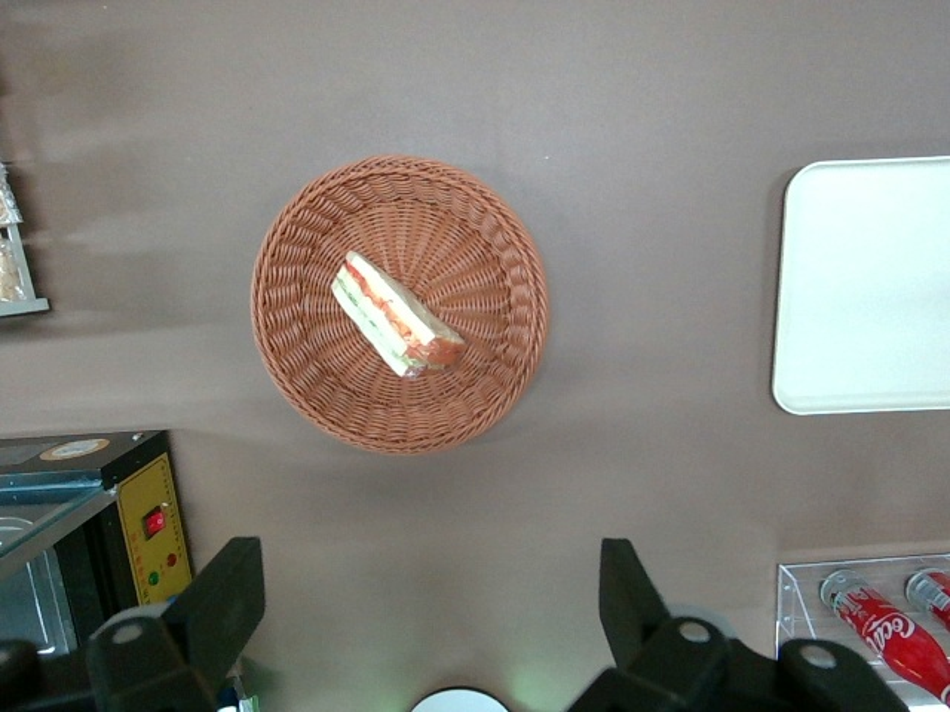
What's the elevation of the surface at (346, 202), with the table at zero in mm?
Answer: It's 28 millimeters up.
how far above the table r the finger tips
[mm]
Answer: The drop is 470 millimeters.
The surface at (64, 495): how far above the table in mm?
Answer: Its height is 136 millimeters.
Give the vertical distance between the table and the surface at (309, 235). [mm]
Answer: It's 25 millimeters up.
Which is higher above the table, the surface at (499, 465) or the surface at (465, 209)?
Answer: The surface at (465, 209) is higher.
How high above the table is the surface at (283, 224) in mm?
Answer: Its height is 53 millimeters.
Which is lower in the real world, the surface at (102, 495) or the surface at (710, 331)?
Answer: It's the surface at (710, 331).
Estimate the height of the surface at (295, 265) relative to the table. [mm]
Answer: Its height is 26 millimeters.
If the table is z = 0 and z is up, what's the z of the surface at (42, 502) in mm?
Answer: Its height is 145 millimeters.
